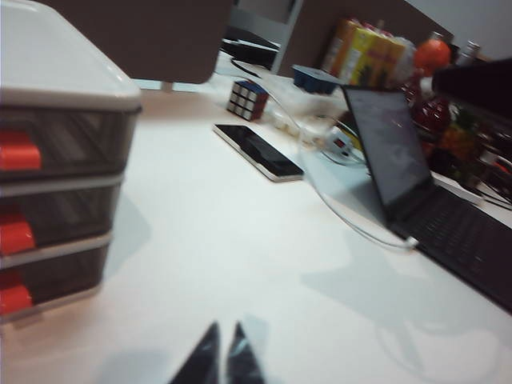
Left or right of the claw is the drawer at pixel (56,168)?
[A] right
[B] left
B
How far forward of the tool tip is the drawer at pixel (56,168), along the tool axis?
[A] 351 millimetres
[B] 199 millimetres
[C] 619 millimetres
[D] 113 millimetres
D
